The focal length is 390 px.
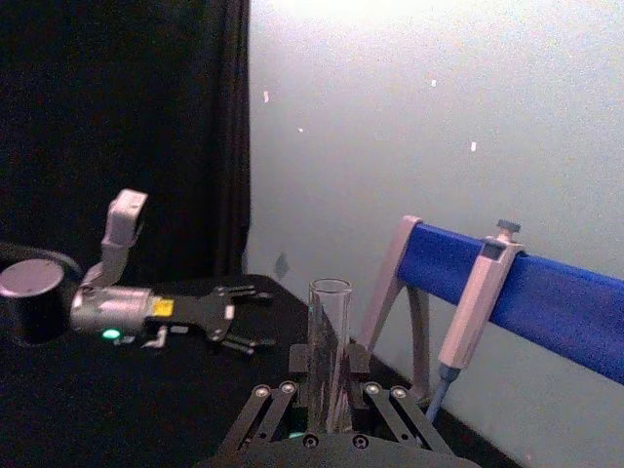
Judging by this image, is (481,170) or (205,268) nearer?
(481,170)

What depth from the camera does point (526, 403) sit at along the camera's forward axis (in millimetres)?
444

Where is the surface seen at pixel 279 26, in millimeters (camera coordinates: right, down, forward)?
(-71, -485, 892)

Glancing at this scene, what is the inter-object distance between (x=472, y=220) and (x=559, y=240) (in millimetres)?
107

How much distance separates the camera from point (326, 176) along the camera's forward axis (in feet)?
2.517

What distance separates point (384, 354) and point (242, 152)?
0.664m

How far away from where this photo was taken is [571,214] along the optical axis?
39.7cm

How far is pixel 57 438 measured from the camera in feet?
1.396

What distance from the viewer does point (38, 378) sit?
523 millimetres

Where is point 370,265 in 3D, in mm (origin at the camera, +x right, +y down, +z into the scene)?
(105, 55, 670)

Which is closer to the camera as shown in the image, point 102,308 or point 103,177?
point 102,308

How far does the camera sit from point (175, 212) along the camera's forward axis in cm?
102.4

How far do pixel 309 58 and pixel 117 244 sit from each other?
597mm

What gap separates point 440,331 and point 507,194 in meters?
0.214

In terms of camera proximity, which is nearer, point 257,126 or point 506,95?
point 506,95

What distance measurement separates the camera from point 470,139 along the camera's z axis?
493 mm

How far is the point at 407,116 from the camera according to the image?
581mm

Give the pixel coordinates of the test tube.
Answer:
[331, 341]
